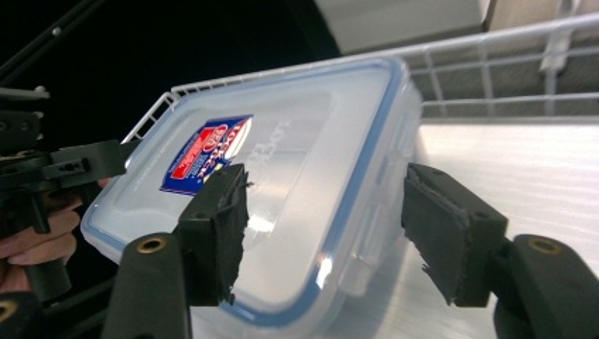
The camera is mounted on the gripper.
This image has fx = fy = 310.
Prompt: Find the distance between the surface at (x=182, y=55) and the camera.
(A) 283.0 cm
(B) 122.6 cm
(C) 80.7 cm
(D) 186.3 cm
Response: (B) 122.6 cm

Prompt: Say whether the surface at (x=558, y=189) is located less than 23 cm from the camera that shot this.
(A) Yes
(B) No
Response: (B) No

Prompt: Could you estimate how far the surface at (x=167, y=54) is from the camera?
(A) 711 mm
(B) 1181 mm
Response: (B) 1181 mm

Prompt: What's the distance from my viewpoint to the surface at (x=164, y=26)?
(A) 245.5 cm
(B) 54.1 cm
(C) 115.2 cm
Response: (C) 115.2 cm

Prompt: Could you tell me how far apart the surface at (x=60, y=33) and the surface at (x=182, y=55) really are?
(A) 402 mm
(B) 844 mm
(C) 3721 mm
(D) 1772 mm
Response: (A) 402 mm

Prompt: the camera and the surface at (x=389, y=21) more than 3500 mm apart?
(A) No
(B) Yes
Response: (A) No

